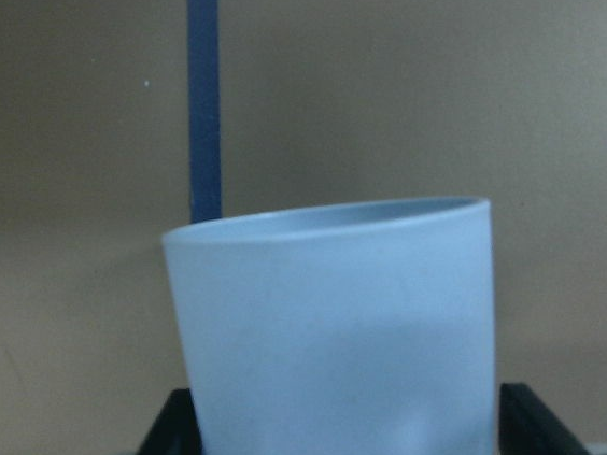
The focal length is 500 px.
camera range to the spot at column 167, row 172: 16.1 centimeters
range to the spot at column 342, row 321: 11.4 centimeters
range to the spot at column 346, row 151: 16.6 centimeters
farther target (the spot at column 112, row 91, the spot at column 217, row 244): The spot at column 112, row 91
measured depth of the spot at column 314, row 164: 16.5 centimeters
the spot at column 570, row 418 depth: 17.6 centimeters
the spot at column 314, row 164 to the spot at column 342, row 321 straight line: 6.7 centimeters
